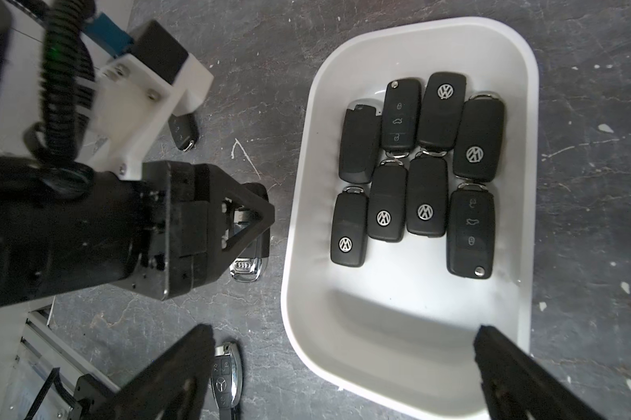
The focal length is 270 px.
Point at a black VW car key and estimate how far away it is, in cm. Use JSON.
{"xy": [427, 175], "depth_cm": 22.7}
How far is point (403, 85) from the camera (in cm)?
24.8
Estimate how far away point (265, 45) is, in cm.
35.5
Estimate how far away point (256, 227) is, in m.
0.20
